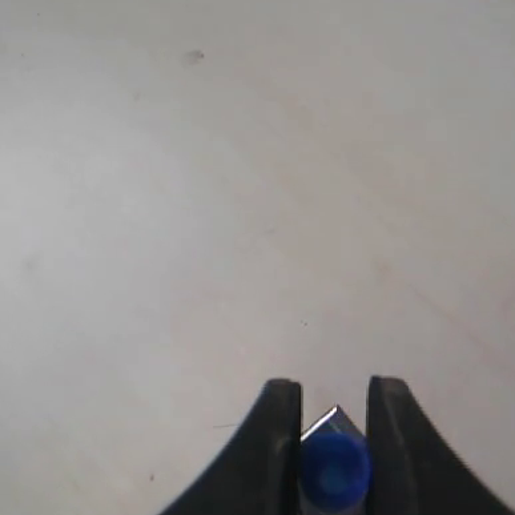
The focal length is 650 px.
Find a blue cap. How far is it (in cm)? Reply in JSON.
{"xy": [333, 458], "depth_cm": 10.4}
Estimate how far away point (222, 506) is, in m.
0.08
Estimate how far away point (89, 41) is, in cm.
31.2
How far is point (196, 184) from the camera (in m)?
0.29
